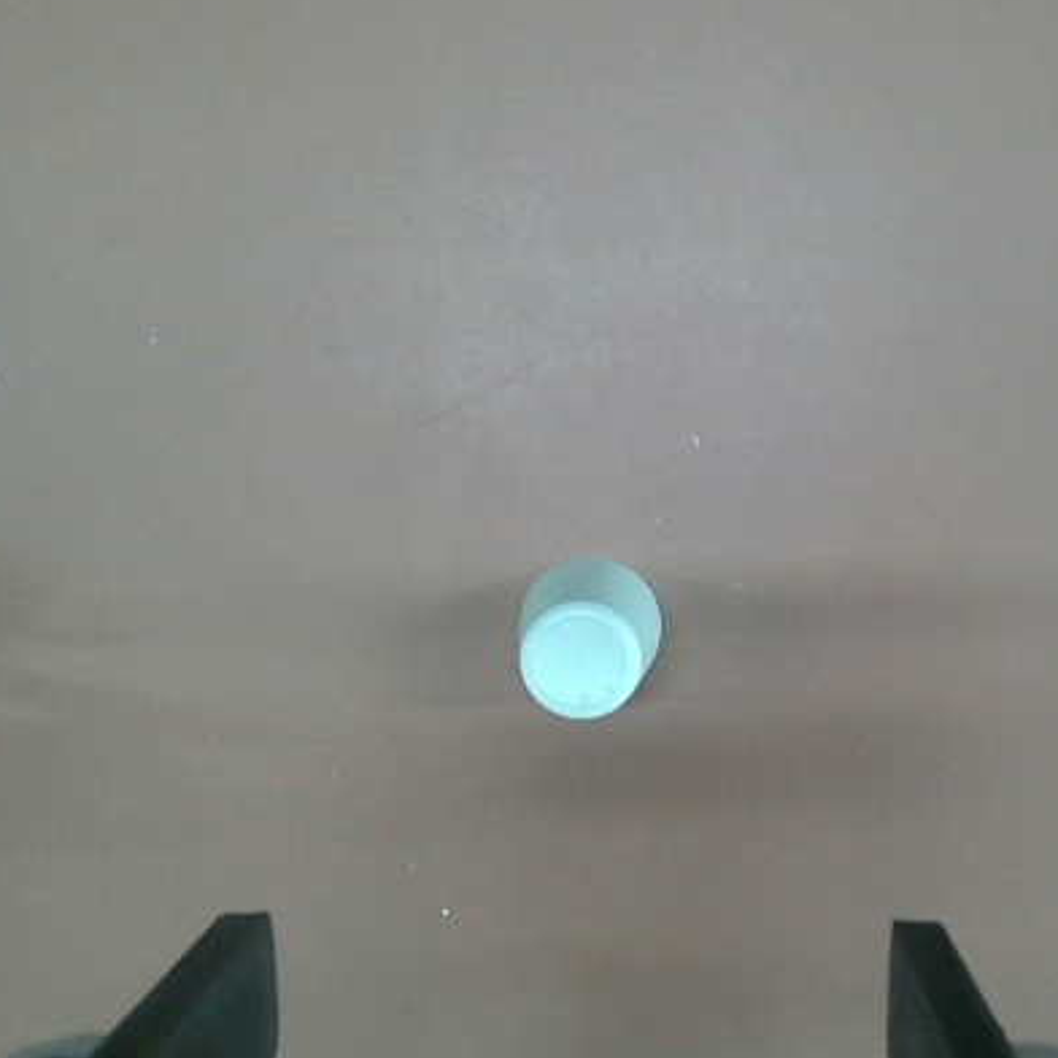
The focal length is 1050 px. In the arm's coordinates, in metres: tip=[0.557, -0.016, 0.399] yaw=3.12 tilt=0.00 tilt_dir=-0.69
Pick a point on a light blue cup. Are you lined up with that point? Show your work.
Light blue cup: at (592, 616)
Spot straight below the gripper: (635, 607)
Gap right in the image ≈ -0.019 m
Gap up in the image ≈ 0.002 m
Image right, in the arm's axes = (cos(yaw), sin(yaw)) = (cos(3.12), sin(3.12)) = (-1.000, 0.022)
Image up, in the arm's axes = (-sin(yaw), cos(yaw)) = (-0.022, -1.000)
Move = gap right * image right + gap up * image up = -0.019 * (-1.000, 0.022) + 0.002 * (-0.022, -1.000) = (0.019, -0.002) m
Goal = tip + move = (0.557, -0.016) + (0.019, -0.002) = (0.576, -0.018) m
Distance to move = sqrt(0.019^2 + (-0.002)^2) = 0.019 m
Lined up (within 0.02 m)? 0.019 < 0.02, so yes
